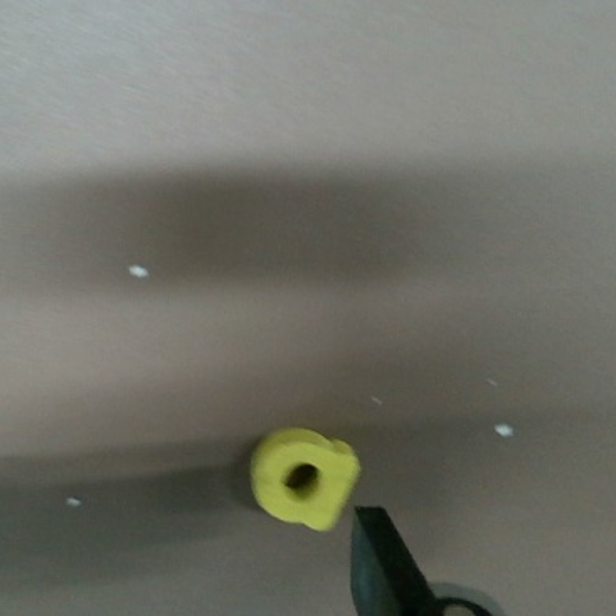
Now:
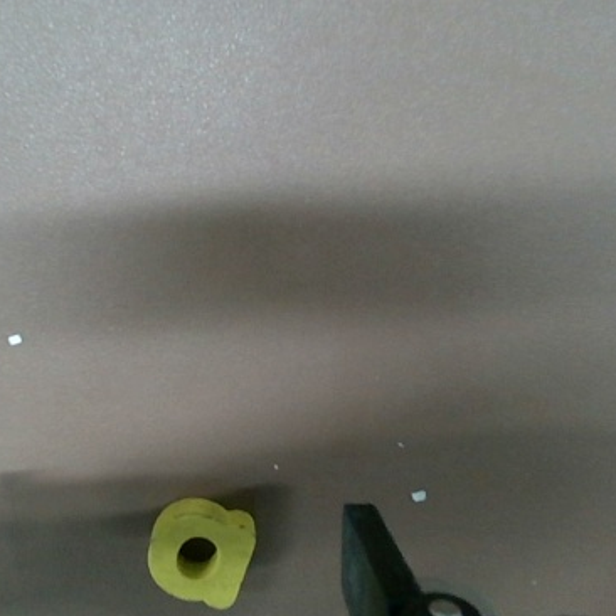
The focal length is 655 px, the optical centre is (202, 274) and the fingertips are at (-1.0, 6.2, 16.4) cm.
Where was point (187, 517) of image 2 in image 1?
[295, 444]
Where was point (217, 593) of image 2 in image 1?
[316, 515]
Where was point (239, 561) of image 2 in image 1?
[339, 485]
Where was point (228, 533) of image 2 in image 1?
[331, 459]
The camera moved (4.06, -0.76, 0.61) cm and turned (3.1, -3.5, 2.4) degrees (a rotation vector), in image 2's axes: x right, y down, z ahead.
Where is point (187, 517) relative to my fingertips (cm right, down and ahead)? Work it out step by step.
Same point in image 1: (295, 444)
Lens distortion: small
Without the rotation = (295, 444) rotated by (-3.1, 3.5, -2.4) degrees = (346, 479)
Shift in x = 346 − 187 = 159 px
Pixels from centre = 346 − 202 = 144 px
Depth = (focal length × move right − pixels from centre × move ahead) / shift = (655 × 4.06 − 144 × 0.61) / 159 = (2659.3 − 87.84) / 159 = 2571.46 / 159 = 16.2 cm
Right of the camera = (x − centre x) × depth / focal length = (187 − 202) × 16.2 / 655 = -0.4 cm
Down from the camera = (y − centre y) × depth / focal length = (517 − 274) × 16.2 / 655 = 6.0 cm
Offset = (right, down, depth) − fingertips = (-0.4, 6.0, 16.2) − (-1.0, 6.2, 16.4) = (0.6, -0.2, -0.2) cm
Is that point where the fingertips would close? yes
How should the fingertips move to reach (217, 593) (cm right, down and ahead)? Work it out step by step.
Same point in image 1: (316, 515)
Lens distortion: small
Without the rotation = (316, 515) rotated by (-3.1, 3.5, -2.4) degrees = (372, 554)
Shift in x = 372 − 217 = 155 px
Pixels from centre = 372 − 202 = 170 px
Depth = (focal length × move right − pixels from centre × move ahead) / shift = (655 × 4.06 − 170 × 0.61) / 155 = (2659.3 − 103.7) / 155 = 2555.6 / 155 = 16.5 cm
Right of the camera = (x − centre x) × depth / focal length = (217 − 202) × 16.5 / 655 = 0.4 cm
Down from the camera = (y − centre y) × depth / focal length = (593 − 274) × 16.5 / 655 = 8.0 cm
Offset = (right, down, depth) − fingertips = (0.4, 8.0, 16.5) − (-1.0, 6.2, 16.4) = (1.4, 1.8, 0.1) cm
Is that point where the fingertips would close? no
